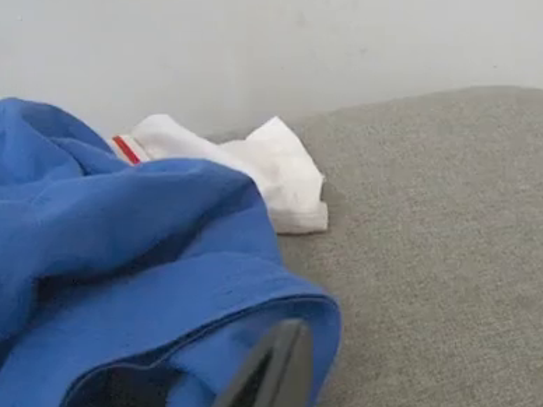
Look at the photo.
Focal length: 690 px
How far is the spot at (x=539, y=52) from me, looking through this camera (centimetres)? 58.2
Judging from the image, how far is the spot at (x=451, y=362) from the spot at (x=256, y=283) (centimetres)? 8.4
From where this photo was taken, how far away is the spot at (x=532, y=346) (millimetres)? 261
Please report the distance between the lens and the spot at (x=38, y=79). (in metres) 0.568
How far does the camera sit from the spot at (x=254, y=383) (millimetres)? 95
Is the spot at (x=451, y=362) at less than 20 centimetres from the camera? no
